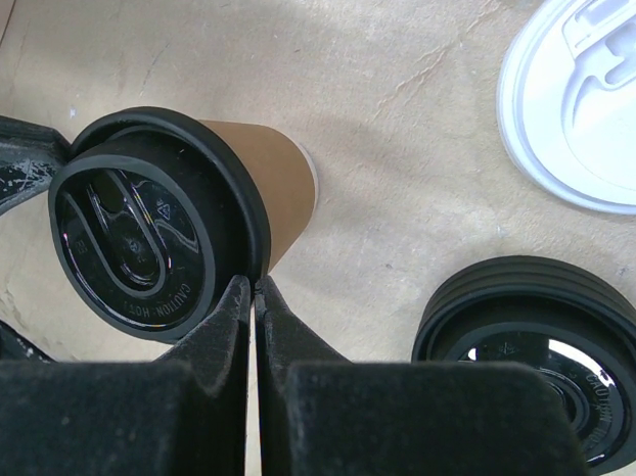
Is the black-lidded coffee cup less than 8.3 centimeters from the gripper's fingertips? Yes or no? Yes
